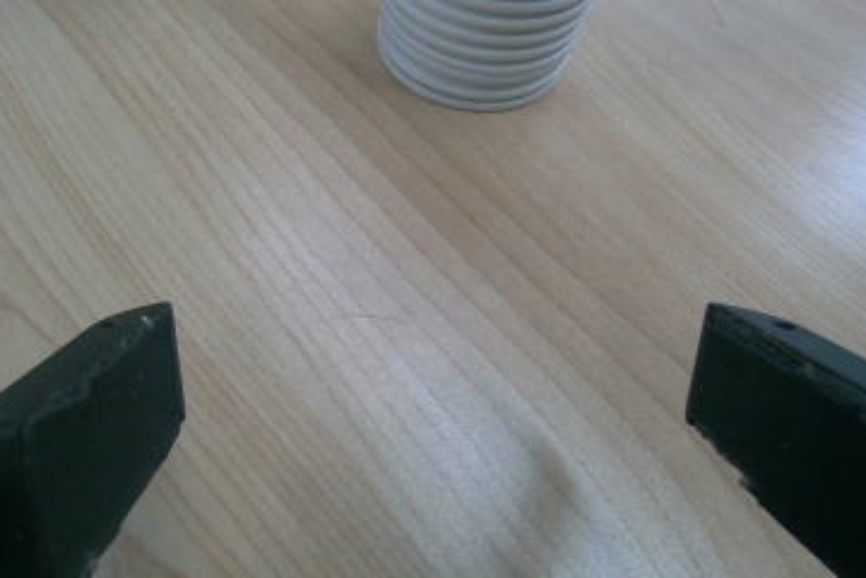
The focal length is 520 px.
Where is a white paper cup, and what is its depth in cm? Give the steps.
Pixel: (477, 54)
Edges: (381, 55), (568, 55)
Span in pixels = 568 - 381 = 187 px
True span ≈ 6.5 cm
Depth = focal length · true span / span in pixels = 520 · 6.5 / 187 = 18.1 cm
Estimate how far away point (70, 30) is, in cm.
19.3
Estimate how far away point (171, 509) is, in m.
0.116
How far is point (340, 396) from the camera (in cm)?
13.1
